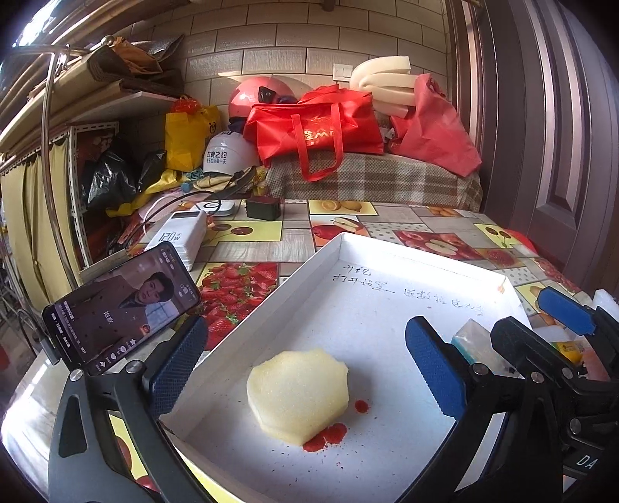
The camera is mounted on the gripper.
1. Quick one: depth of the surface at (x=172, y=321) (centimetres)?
19.1 centimetres
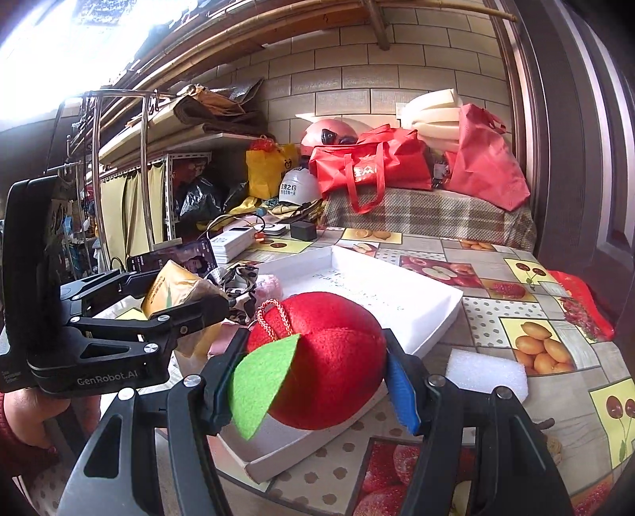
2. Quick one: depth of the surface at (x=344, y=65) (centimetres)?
86.6 centimetres
